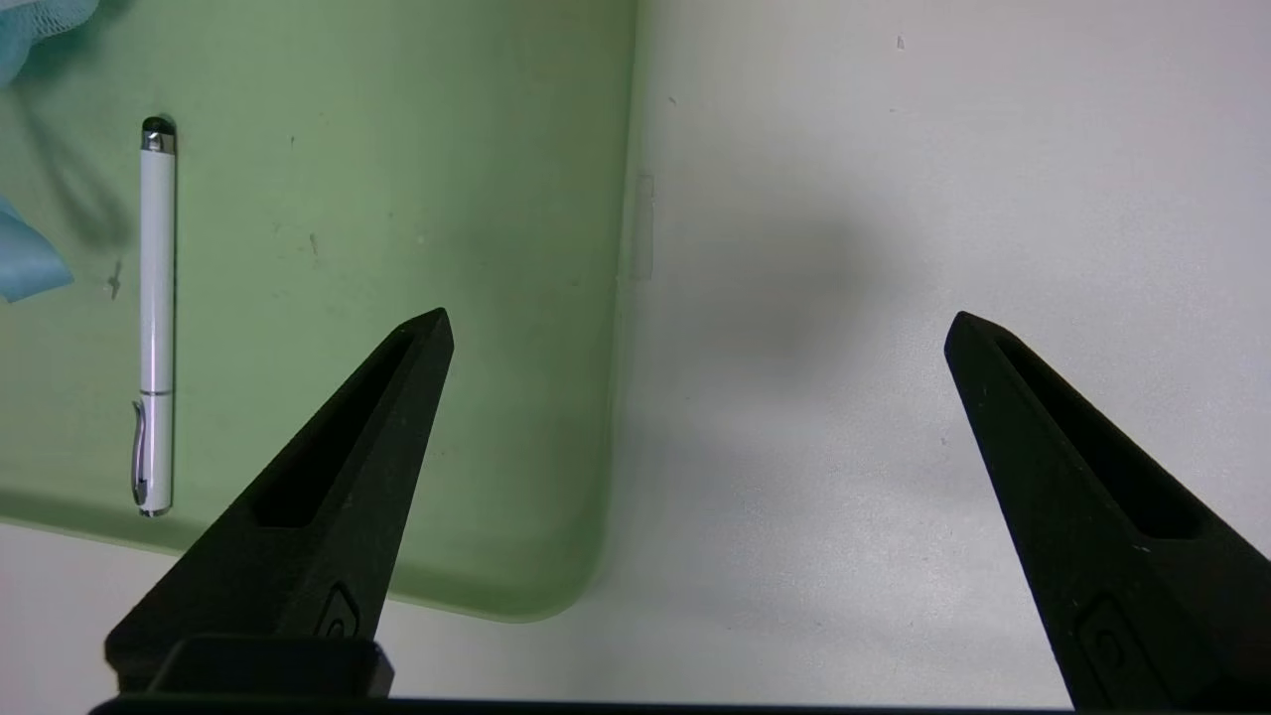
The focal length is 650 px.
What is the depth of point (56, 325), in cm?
23.6
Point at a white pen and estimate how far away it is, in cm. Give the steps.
Location: (152, 438)
Edge pixels: (151, 516), (159, 117)
Size in the image = sqrt((159 - 151)^2 + (516 - 117)^2) = 399 px
Actual size: about 14.0 cm
Distance = focal length * actual size / size in the image = 650 * 14.0 / 399 = 22.8 cm
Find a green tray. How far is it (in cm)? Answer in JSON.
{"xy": [403, 127], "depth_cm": 20.0}
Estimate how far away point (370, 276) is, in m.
0.21
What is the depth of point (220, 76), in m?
0.21
